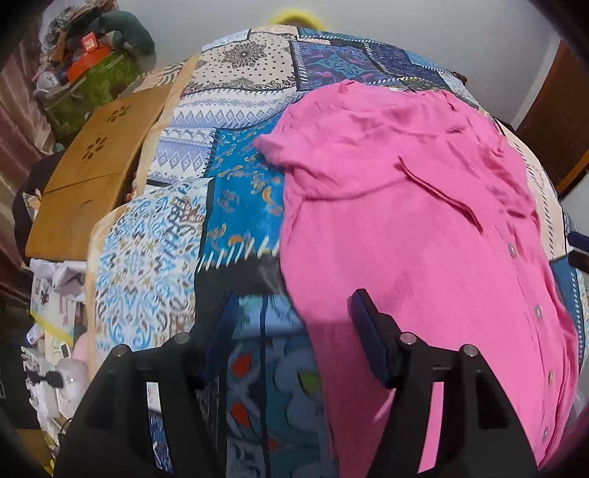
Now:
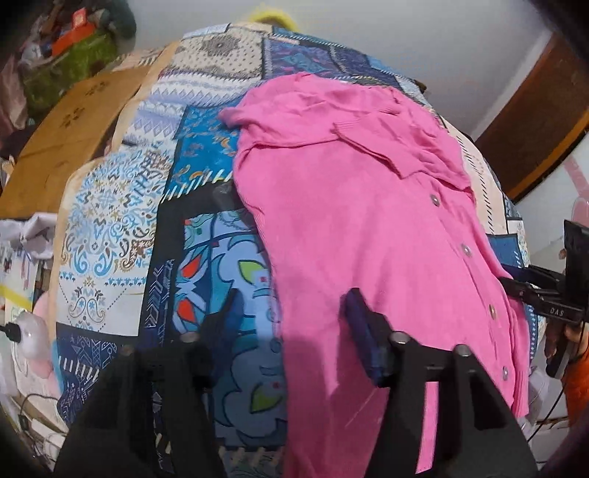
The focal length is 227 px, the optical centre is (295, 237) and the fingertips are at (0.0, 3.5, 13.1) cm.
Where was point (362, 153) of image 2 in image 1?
[438, 200]
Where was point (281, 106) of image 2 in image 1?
[331, 136]
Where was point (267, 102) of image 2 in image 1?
[312, 129]
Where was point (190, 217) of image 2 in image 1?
[234, 294]
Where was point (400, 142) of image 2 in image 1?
[473, 174]
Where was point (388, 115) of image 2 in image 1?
[455, 135]
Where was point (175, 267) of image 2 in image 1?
[222, 360]
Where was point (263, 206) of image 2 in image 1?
[326, 304]
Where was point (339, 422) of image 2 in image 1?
out of view
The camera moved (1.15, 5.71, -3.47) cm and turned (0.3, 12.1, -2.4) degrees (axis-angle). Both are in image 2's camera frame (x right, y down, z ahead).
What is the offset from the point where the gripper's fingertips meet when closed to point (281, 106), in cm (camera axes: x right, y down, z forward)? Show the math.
Match in image 1: (331, 136)
Lens distortion: too large to triangulate
Depth by eye: about 22.2 cm
Right of the camera: about -1.6 cm
Down from the camera: about -14.6 cm
Offset = (right, down, depth) - fingertips = (-1.6, -14.6, 22.2) - (0.0, 3.5, 13.1) = (-1.6, -18.1, 9.1) cm
If I closed now, would that point be between the fingertips? no
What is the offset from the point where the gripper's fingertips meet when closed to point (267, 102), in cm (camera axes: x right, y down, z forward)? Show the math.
Match in image 1: (312, 129)
Lens distortion: too large to triangulate
Depth by eye: about 22.7 cm
Right of the camera: about -3.3 cm
Down from the camera: about -15.7 cm
Offset = (right, down, depth) - fingertips = (-3.3, -15.7, 22.7) - (0.0, 3.5, 13.1) = (-3.3, -19.2, 9.6) cm
If I closed now, would that point be between the fingertips? no
